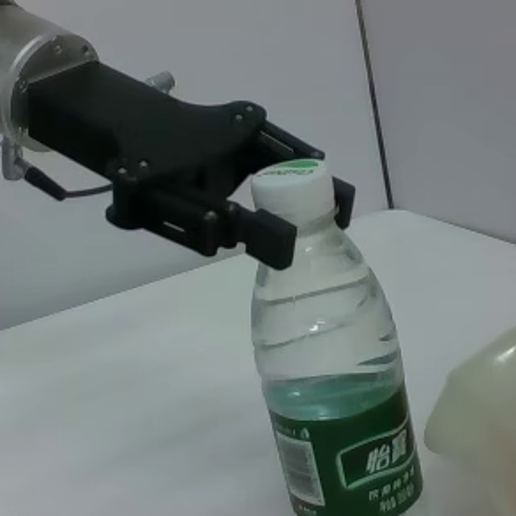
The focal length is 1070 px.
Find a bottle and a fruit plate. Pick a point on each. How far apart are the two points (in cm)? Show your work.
Bottle: pixel (326, 341), depth: about 45.4 cm
Fruit plate: pixel (502, 416), depth: about 52.2 cm
Difference in the image plane: about 9.9 cm
Depth difference = 52.2 - 45.4 = 6.8 cm
Distance = sqrt(difference in the image plane^2 + depth difference^2) = sqrt(9.9^2 + 6.8^2) = 12.0 cm
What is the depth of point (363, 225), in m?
0.989
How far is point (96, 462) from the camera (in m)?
0.647
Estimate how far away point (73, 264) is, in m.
0.956
